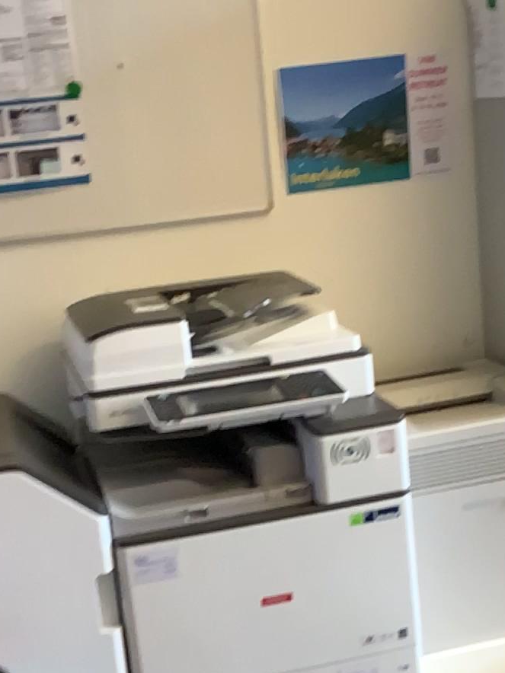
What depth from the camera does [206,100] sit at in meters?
2.80

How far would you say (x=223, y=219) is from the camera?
113 inches

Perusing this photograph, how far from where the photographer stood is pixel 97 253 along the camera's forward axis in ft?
9.23

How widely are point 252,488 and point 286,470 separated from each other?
0.08m

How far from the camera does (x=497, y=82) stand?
2.73 metres

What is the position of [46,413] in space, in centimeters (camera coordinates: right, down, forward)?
(-47, 17, 273)

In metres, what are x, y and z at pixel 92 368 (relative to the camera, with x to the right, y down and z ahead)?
(-0.31, 0.06, 2.35)

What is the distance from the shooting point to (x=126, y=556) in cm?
222

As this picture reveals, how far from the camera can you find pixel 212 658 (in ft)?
7.53

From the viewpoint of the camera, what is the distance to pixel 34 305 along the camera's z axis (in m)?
2.81

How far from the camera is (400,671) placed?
95.1 inches

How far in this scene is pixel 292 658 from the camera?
2341mm

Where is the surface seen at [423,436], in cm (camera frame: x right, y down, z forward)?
(35, 21, 248)
